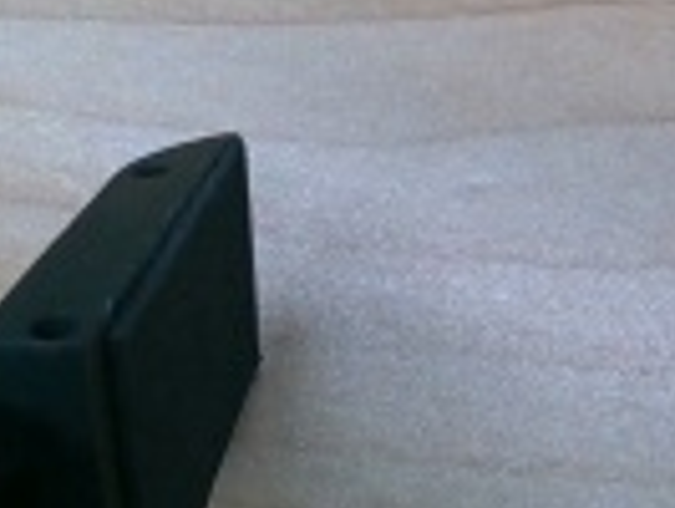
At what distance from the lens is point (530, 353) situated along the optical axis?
0.107 metres

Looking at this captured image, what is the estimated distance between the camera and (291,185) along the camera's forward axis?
0.118 metres

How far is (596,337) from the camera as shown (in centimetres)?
10.7

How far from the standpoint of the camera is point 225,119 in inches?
4.82

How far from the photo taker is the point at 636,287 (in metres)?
0.108

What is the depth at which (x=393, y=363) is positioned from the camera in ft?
0.355

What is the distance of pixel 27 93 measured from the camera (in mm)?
126

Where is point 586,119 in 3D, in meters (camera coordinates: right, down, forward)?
(0.027, -0.015, 0.117)

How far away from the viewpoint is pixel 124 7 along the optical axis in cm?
13.0

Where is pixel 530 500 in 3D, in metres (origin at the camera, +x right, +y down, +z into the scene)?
(0.018, 0.022, 0.101)

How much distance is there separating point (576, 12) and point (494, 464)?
53 millimetres

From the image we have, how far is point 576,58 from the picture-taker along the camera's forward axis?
0.120 m

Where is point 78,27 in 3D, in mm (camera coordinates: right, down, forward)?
(-29, -26, 130)

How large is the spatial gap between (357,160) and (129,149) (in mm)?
25
